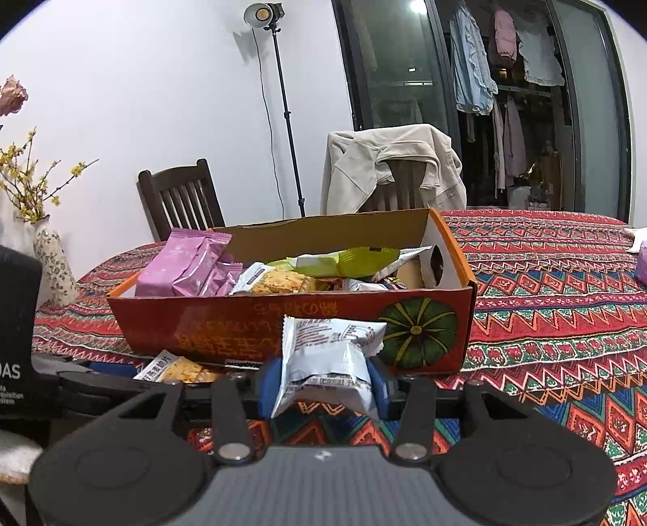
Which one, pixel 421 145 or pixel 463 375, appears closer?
pixel 463 375

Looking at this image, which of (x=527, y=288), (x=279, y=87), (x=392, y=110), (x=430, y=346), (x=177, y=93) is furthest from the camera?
(x=392, y=110)

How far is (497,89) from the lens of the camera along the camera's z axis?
1739mm

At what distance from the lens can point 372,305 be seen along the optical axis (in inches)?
7.34

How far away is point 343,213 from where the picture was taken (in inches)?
45.04

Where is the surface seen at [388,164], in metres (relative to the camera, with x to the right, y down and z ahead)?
(0.252, -0.501, 1.090)

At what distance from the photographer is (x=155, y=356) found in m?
0.272

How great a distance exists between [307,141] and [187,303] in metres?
1.758

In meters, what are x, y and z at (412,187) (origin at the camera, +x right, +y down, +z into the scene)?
(0.346, -0.413, 1.106)

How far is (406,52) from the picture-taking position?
1486 millimetres

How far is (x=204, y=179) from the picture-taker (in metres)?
1.137

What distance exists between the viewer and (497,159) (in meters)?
2.471

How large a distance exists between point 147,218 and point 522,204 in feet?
12.275

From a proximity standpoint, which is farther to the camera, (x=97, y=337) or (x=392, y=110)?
(x=392, y=110)

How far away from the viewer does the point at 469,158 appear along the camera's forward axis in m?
2.667

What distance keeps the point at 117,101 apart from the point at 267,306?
0.997 meters

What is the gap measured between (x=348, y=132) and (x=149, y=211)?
799mm

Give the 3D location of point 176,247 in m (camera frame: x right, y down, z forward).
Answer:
(-0.144, -0.044, 0.267)

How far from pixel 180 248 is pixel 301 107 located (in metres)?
1.735

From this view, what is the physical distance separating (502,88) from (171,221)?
3164mm

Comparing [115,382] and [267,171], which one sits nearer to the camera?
[115,382]

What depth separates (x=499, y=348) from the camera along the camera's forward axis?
214 millimetres

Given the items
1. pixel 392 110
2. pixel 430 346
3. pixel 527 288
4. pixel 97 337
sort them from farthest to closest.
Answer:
pixel 392 110 → pixel 97 337 → pixel 527 288 → pixel 430 346
